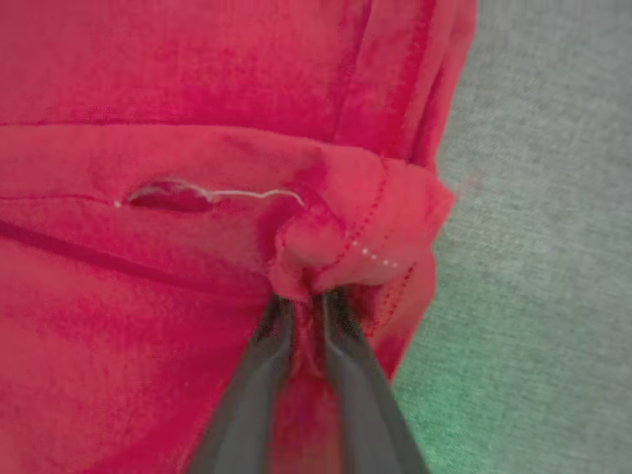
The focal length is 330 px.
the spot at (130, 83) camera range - 0.09 meters
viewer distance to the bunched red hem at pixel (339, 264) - 0.08 meters
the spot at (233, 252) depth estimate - 0.09 meters
